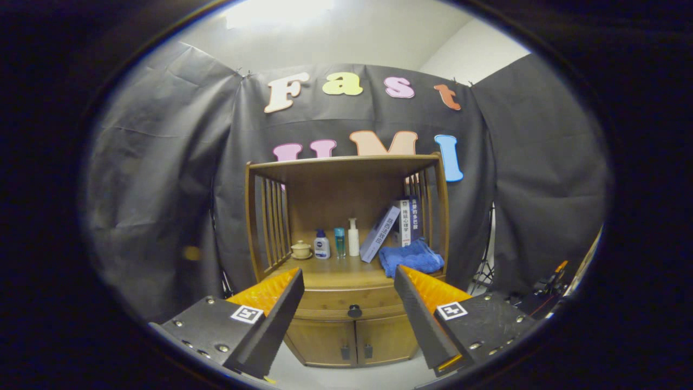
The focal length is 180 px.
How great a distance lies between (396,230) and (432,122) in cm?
76.7

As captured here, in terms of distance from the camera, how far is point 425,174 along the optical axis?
21.76 inches

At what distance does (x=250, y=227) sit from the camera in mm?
423

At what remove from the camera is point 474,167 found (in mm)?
846

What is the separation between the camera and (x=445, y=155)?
2.770 feet

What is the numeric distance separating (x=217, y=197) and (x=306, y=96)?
2.614ft

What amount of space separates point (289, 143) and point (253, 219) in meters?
0.544

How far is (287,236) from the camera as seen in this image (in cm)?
75.4

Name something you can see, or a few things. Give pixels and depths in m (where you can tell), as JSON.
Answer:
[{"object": "small cup", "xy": [301, 249], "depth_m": 0.676}, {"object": "dark round knob", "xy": [354, 311], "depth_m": 0.395}, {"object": "countertop", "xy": [335, 273], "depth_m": 0.527}, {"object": "folded blue towel", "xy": [410, 258], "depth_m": 0.470}, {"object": "wooden cabinet", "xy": [346, 336]}]

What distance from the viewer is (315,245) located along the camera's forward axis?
0.705 m

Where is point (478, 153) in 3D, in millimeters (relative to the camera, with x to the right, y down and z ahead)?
(791, -346, 846)

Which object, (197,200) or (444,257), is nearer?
(444,257)

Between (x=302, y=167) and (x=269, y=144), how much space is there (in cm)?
48.8

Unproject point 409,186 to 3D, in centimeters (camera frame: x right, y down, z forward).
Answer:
(26.7, -8.4, 76.5)

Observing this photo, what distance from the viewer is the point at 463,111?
890 millimetres

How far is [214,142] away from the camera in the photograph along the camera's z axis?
2.085 feet

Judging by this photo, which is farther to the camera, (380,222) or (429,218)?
(380,222)

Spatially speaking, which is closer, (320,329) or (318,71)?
(320,329)
